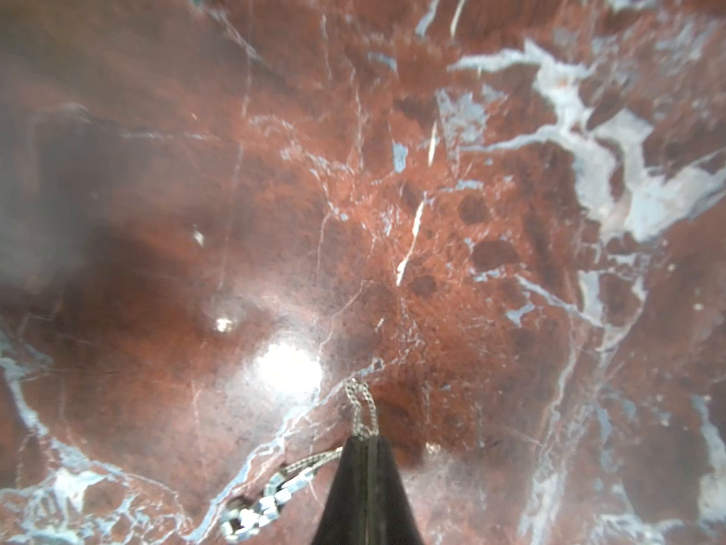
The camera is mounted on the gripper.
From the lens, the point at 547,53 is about 0.097 m away.
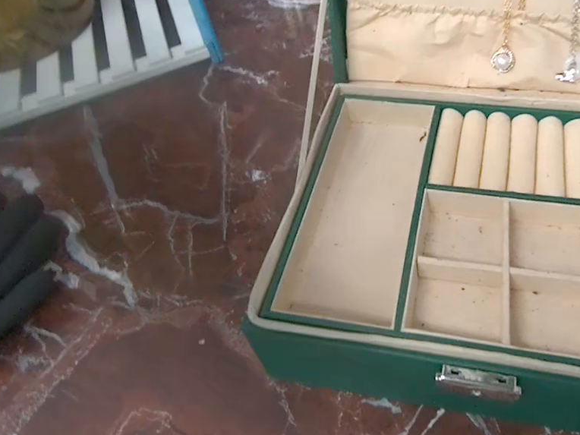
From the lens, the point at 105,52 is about 0.514 m away.
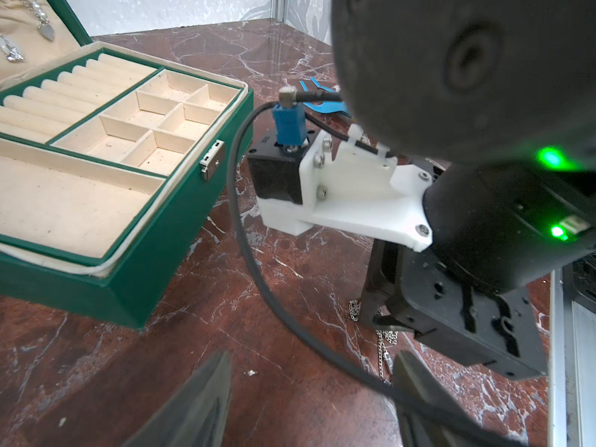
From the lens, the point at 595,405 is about 0.178 m away.
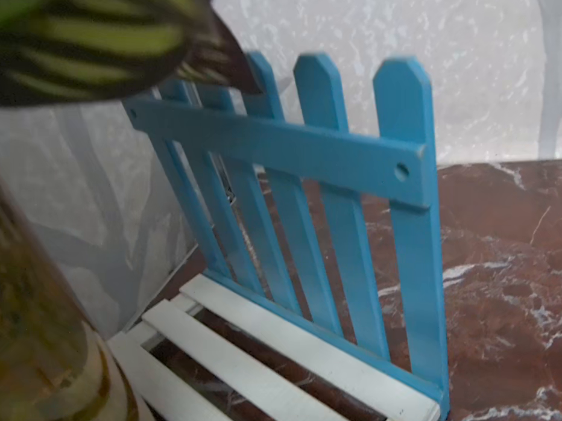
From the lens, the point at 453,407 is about 0.198 m away.
